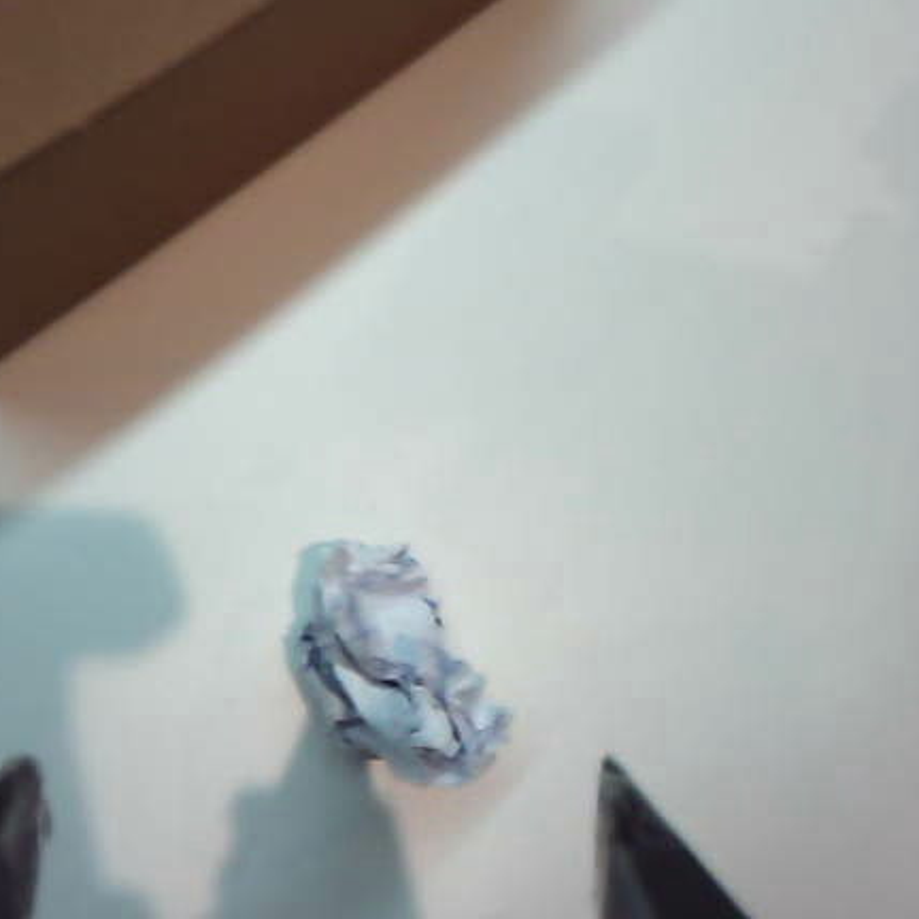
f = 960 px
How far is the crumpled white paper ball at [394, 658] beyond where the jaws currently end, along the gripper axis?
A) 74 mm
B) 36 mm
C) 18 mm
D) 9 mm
A)
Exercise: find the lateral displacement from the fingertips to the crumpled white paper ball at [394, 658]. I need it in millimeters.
Right: 5 mm
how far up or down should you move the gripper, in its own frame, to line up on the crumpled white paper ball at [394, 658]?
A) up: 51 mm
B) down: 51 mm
B)
